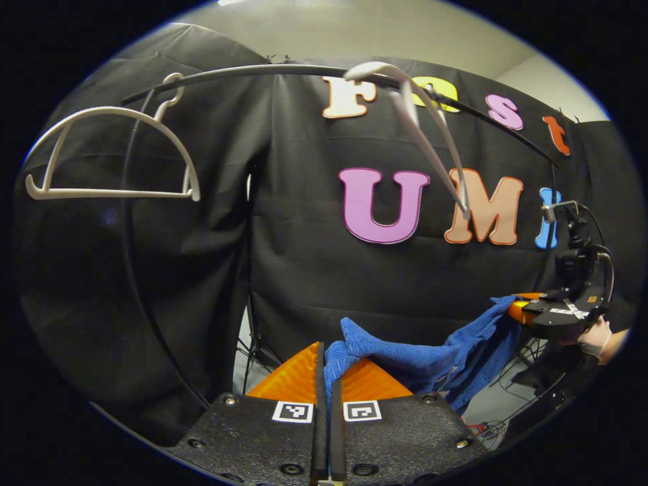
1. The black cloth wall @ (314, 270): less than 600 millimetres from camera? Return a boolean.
False
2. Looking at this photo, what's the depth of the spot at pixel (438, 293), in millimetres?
673
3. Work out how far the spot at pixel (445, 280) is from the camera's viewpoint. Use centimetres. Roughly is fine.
66
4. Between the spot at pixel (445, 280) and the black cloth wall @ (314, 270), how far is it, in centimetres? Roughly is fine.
47
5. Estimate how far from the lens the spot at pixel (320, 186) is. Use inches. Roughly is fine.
29
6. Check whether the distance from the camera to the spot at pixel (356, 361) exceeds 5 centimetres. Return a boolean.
True
